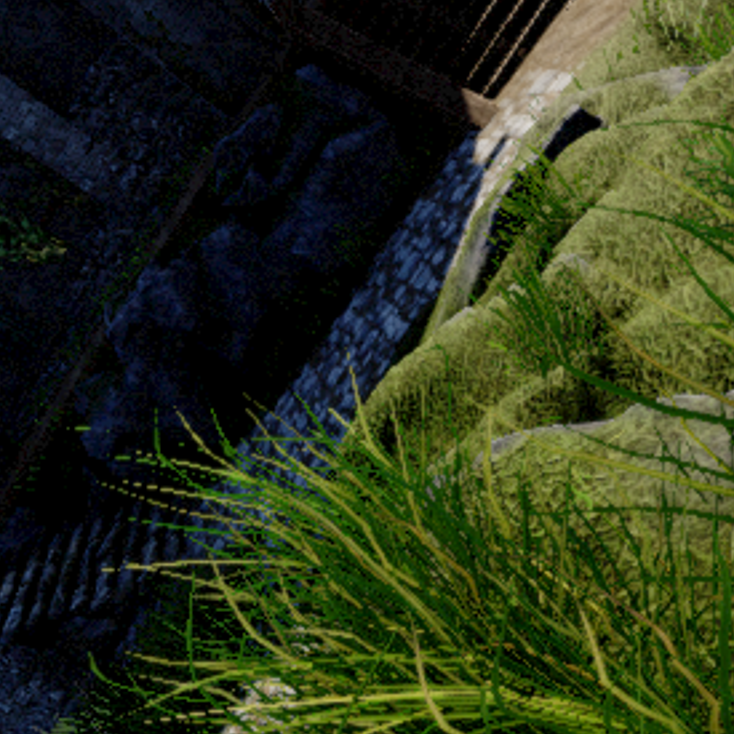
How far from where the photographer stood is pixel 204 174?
16.6m

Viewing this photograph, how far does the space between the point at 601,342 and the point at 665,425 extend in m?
2.66

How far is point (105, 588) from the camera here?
12.7m

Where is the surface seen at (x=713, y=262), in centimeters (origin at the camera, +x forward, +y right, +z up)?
(472, 195, 58)

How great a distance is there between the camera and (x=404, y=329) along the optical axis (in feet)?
33.8

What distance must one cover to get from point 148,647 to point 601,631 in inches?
398

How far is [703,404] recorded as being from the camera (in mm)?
2271

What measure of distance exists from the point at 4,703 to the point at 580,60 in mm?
11272

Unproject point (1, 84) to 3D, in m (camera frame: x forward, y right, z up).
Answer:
(19.74, -6.63, 5.03)

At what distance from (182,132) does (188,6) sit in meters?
3.34

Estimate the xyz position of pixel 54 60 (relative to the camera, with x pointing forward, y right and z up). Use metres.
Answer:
(20.03, -5.73, 5.61)

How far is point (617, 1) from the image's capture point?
436 inches

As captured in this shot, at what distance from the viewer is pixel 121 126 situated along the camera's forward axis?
20.3 metres

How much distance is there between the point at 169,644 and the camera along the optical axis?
11.1 metres

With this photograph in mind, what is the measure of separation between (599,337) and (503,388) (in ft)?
3.12

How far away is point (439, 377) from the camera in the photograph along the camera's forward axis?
5.96 meters

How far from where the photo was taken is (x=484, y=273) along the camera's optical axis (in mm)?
8324
